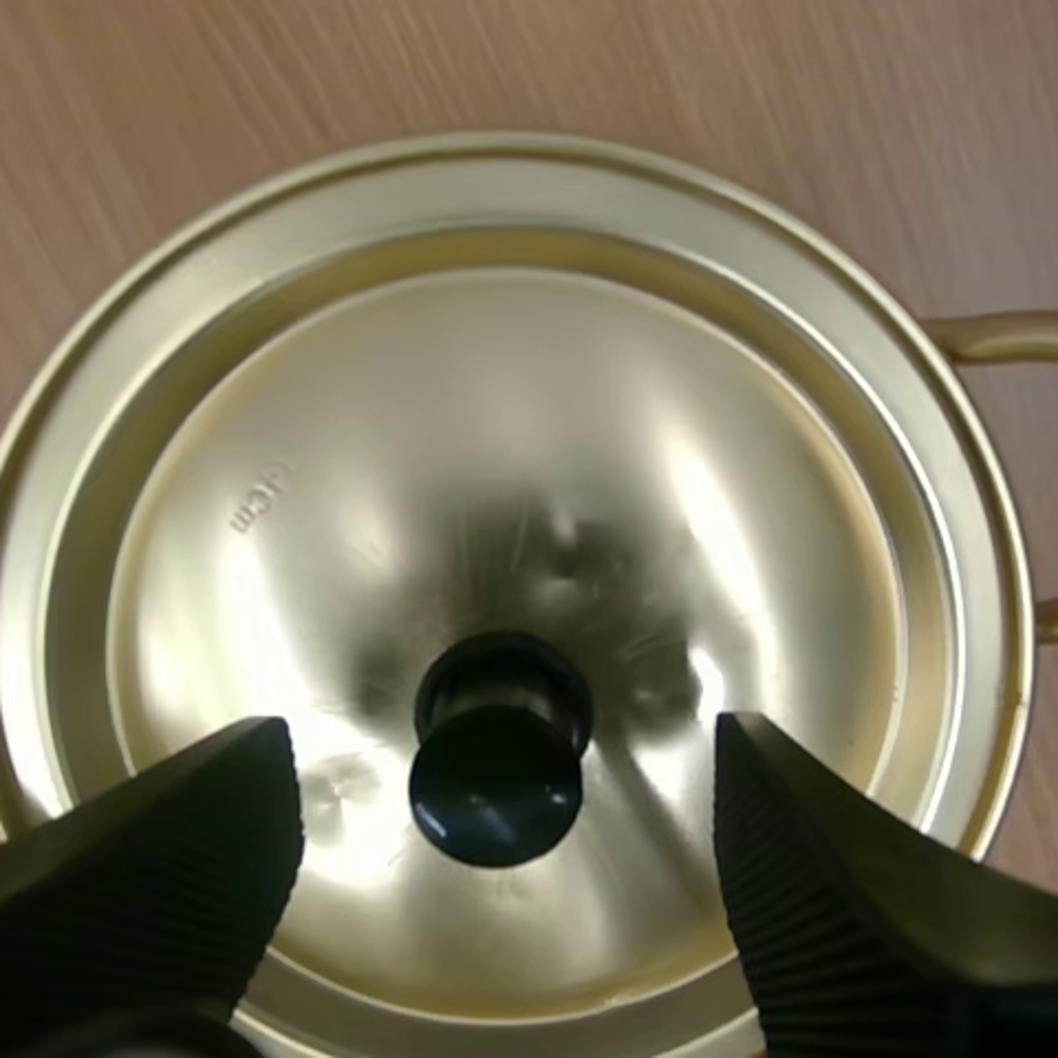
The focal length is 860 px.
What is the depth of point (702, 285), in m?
0.13
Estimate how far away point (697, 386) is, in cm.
13.4
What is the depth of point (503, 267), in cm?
13.0
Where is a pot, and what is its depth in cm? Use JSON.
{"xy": [446, 391], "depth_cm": 13.3}
